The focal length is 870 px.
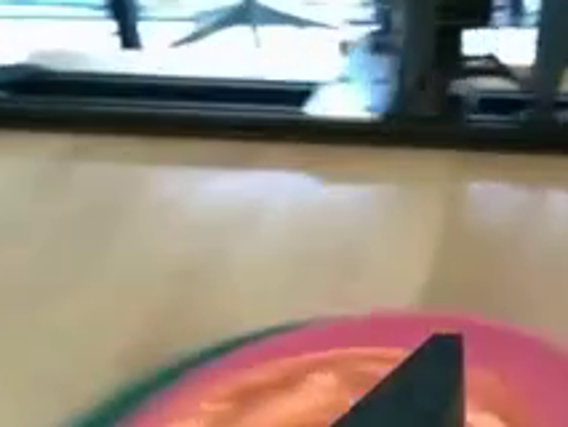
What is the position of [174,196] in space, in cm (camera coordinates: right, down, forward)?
(-6.8, -1.1, 59.5)

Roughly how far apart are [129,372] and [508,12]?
359mm

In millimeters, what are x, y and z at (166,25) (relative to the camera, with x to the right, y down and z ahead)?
(-335, -565, 2720)

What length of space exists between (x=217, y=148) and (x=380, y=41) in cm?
18.5

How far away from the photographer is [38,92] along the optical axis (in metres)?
0.732

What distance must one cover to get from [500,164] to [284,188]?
150mm

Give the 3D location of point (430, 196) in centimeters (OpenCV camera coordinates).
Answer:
(9.8, -1.1, 56.3)

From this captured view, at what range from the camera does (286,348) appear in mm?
326

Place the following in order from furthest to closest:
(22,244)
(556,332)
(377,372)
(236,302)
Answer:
(22,244)
(236,302)
(556,332)
(377,372)

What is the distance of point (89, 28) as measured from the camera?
3.279 meters

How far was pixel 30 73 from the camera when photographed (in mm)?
758

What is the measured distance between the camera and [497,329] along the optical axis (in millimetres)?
314

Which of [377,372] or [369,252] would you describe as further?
[369,252]

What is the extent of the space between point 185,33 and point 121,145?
212.3cm

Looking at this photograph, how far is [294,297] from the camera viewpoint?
0.481 metres

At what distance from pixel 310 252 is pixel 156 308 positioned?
0.307 feet

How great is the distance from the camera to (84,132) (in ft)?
2.278

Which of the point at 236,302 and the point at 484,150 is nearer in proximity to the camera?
the point at 236,302

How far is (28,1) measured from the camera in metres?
3.396

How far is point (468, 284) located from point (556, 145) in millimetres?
176

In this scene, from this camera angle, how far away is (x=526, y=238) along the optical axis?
0.507m

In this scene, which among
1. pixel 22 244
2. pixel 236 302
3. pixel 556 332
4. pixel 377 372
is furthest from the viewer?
pixel 22 244

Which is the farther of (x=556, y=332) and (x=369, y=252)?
(x=369, y=252)
